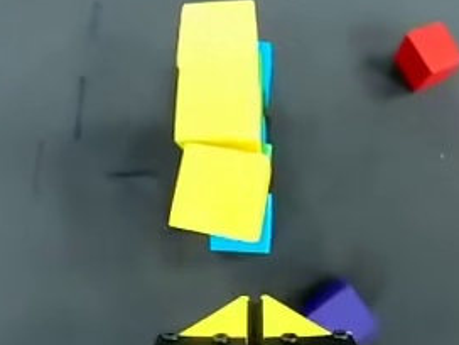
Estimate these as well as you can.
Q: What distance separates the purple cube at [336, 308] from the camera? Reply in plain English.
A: Maybe 165 mm.
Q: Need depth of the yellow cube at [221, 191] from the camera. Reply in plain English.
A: Estimated at 120 mm.
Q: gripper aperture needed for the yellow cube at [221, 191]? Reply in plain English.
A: I'd put it at 30 mm.
